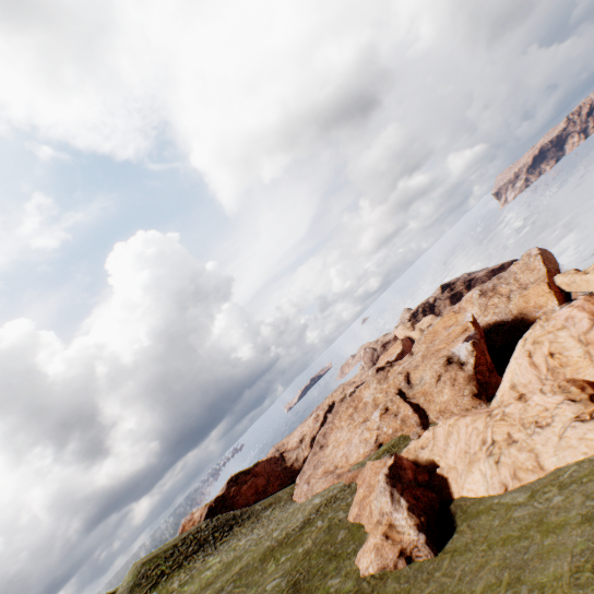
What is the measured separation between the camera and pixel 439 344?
180 ft

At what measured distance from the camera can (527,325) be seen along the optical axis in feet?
184

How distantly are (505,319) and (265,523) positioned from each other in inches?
2002

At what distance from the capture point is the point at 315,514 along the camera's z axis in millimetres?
32730

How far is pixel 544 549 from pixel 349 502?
21.0 meters

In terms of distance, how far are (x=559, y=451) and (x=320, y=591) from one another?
15.0 m

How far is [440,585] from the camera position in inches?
571

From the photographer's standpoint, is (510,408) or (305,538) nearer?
(510,408)

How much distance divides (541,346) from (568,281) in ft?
117

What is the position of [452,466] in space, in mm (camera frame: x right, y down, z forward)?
(11111, 12136, 24500)

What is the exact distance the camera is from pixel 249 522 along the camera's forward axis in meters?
47.3

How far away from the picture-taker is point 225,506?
6031 centimetres

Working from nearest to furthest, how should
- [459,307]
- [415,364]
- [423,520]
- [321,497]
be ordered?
1. [423,520]
2. [321,497]
3. [415,364]
4. [459,307]

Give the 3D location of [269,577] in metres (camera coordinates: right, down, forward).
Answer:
(-1.96, 20.21, 25.02)

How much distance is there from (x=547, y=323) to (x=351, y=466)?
89.1ft

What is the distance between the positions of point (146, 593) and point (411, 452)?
36.0 metres

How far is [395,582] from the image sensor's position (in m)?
16.8

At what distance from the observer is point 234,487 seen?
63.8 m

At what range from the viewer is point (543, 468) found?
57.8 feet

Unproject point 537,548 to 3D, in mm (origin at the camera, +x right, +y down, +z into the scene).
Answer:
(8746, 9150, 12383)

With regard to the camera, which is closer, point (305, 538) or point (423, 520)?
point (423, 520)

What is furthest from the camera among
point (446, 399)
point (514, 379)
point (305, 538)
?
point (446, 399)

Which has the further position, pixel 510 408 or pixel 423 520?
pixel 510 408
